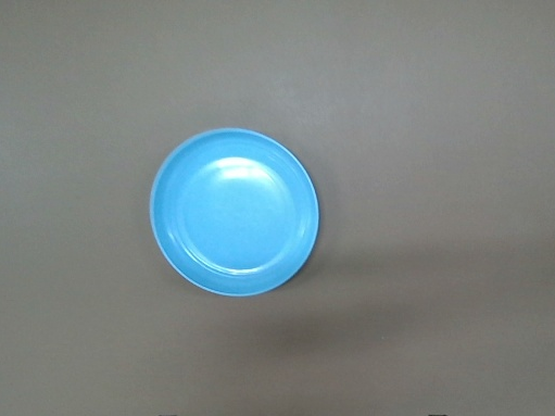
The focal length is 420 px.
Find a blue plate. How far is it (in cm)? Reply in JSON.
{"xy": [235, 203], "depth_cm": 50.8}
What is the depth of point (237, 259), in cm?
52.1
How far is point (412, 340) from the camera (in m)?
0.560
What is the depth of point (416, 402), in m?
0.579
